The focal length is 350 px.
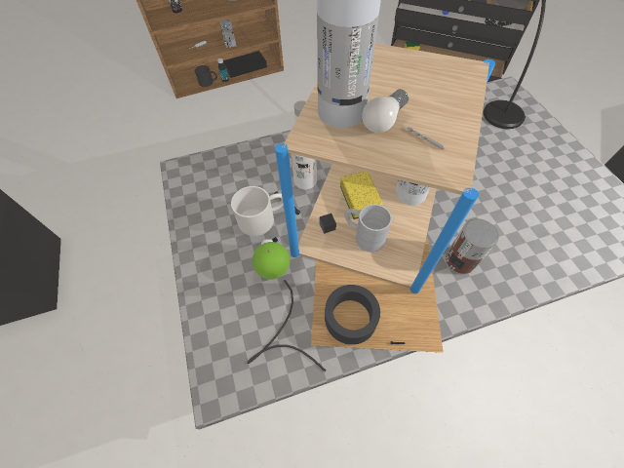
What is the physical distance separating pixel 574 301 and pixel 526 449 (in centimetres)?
61.1

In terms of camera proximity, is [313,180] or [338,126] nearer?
[338,126]

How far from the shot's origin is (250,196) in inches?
32.54

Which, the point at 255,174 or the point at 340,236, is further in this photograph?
the point at 255,174

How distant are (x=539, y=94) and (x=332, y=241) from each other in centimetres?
199.5

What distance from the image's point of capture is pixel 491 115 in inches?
39.22

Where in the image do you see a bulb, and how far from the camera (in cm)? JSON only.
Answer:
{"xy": [383, 111], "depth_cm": 48.9}

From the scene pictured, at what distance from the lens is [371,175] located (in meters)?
0.902

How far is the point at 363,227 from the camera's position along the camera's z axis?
2.368 feet

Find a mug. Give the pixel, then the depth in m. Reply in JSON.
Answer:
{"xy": [253, 206], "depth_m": 0.860}

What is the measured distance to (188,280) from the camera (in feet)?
2.512

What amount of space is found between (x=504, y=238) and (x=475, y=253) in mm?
177

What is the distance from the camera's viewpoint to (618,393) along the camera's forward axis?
1.221 metres

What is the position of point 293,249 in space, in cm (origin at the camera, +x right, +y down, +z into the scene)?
(-3.9, 3.3, 75.6)

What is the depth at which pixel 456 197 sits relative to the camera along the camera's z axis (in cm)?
86.9

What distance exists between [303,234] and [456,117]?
15.94 inches

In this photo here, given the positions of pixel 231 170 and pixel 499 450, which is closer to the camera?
pixel 231 170

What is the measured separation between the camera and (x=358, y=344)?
68.5 cm

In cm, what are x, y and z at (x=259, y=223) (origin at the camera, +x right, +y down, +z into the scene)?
(-11.7, -2.3, 78.5)
